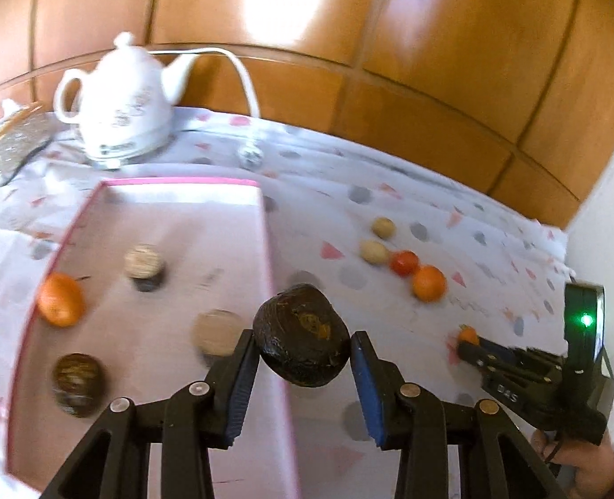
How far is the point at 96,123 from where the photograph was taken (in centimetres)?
25.5

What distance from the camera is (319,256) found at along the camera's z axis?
0.27 m

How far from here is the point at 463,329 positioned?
0.786 feet

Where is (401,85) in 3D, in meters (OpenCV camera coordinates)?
(0.166, -0.290, 0.396)

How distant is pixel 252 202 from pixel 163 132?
206 mm

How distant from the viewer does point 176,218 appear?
10.07 inches

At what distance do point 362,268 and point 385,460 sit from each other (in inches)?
7.31

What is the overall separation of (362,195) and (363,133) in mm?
180

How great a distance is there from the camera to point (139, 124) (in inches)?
11.40

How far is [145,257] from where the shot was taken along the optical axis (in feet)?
0.61

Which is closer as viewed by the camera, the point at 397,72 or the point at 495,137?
the point at 397,72

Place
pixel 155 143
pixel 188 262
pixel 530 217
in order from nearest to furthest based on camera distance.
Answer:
pixel 188 262 → pixel 155 143 → pixel 530 217

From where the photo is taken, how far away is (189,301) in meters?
0.20

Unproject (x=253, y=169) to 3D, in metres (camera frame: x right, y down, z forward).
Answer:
(-0.074, -0.112, 0.364)

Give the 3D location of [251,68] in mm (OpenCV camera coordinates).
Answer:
(-93, -310, 383)

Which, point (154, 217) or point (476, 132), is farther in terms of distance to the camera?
point (476, 132)

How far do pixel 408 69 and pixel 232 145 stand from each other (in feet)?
1.07

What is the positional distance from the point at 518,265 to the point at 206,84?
65.1 centimetres

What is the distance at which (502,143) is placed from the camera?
0.44 m

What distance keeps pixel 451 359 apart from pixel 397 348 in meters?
0.07

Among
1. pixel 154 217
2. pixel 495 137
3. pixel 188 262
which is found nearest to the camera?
pixel 188 262

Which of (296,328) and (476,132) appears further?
(476,132)

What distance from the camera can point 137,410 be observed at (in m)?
0.06
